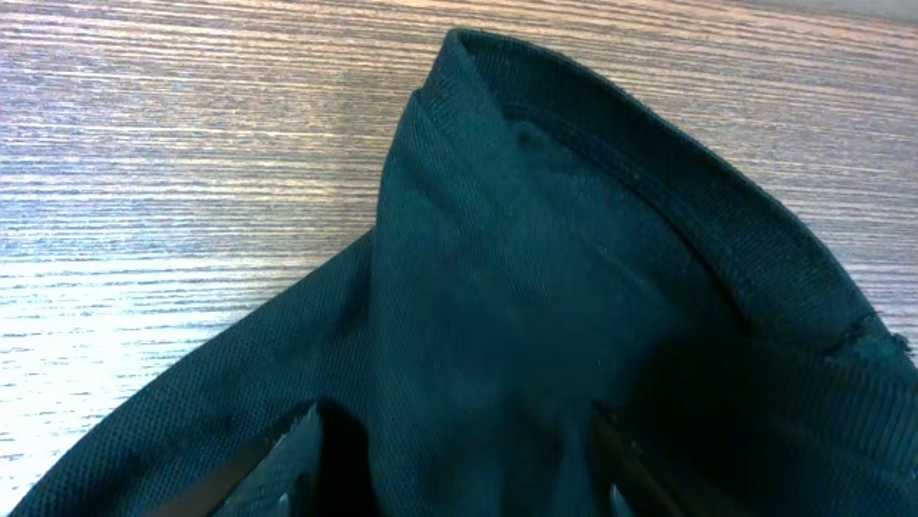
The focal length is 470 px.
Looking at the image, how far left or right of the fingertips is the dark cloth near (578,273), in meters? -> right: 0.031 meters
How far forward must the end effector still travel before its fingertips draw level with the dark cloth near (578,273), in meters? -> approximately 0.035 meters
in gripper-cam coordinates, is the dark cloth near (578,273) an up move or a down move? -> up
